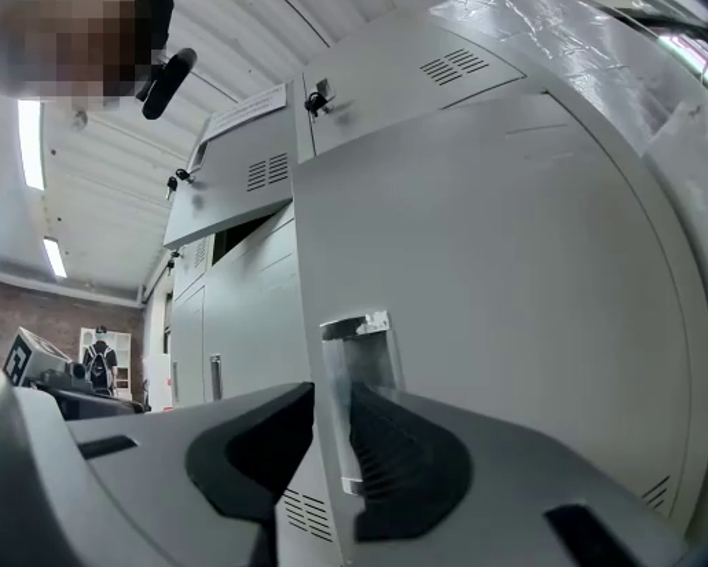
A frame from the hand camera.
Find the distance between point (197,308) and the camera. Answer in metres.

0.374 metres

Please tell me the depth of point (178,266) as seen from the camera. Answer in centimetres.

53.6 centimetres

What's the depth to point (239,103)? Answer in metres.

0.380 metres

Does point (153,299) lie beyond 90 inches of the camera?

yes

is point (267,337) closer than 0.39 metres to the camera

yes

